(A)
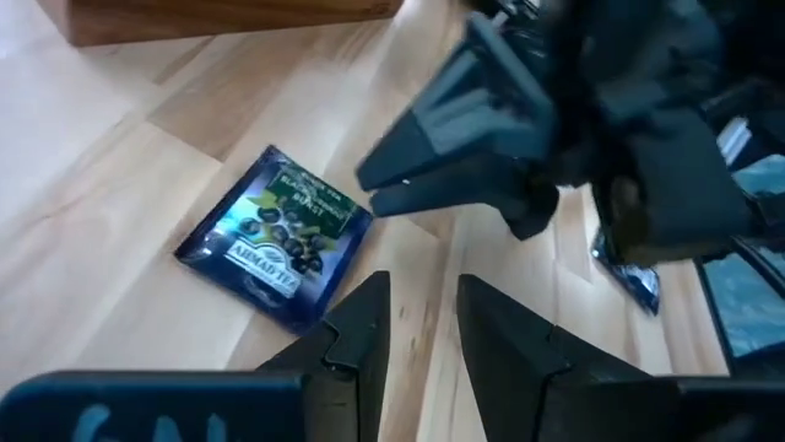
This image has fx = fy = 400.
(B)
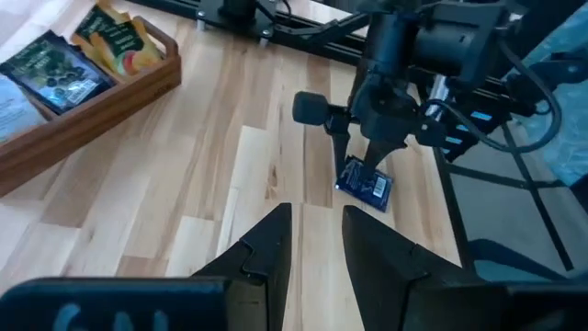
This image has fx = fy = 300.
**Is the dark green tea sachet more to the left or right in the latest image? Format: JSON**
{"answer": "left"}

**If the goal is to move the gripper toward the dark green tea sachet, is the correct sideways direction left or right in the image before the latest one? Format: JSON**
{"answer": "left"}

